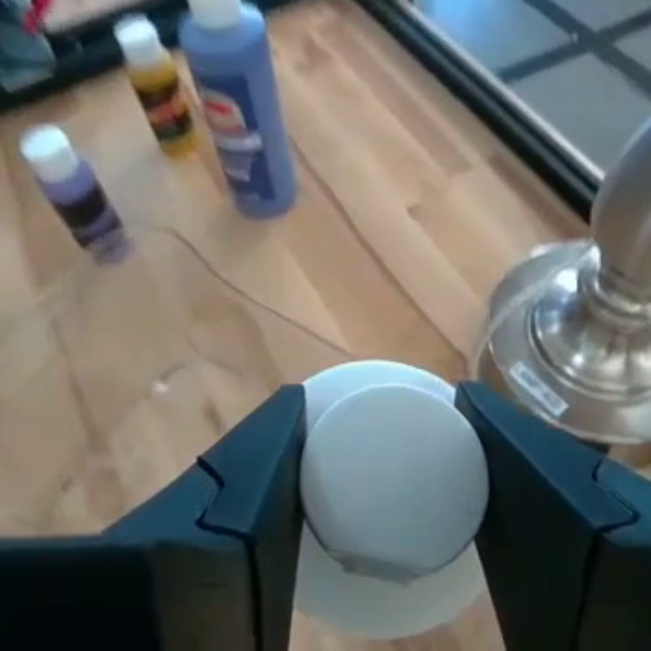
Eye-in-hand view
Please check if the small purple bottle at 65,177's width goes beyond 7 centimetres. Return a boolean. false
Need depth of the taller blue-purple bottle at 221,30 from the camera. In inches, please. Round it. roughly 13 inches
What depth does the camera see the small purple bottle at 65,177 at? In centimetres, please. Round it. roughly 37 centimetres
